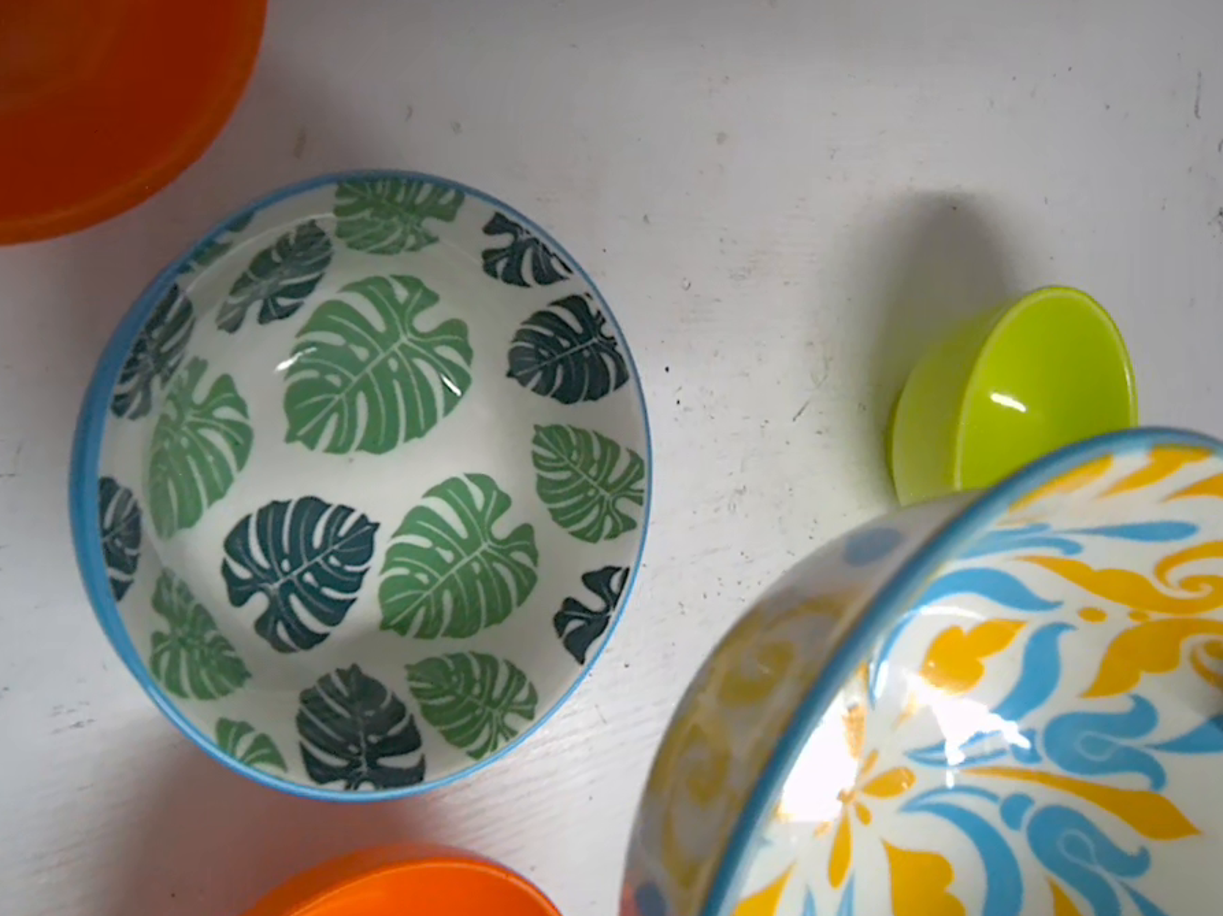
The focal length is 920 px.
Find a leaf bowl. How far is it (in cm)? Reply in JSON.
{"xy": [364, 434], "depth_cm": 22.9}
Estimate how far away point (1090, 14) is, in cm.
42.0
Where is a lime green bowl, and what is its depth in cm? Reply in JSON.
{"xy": [1022, 384], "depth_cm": 36.4}
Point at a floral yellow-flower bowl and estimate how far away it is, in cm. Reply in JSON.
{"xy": [957, 823], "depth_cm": 15.9}
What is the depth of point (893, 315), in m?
0.365
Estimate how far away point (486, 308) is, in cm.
22.1
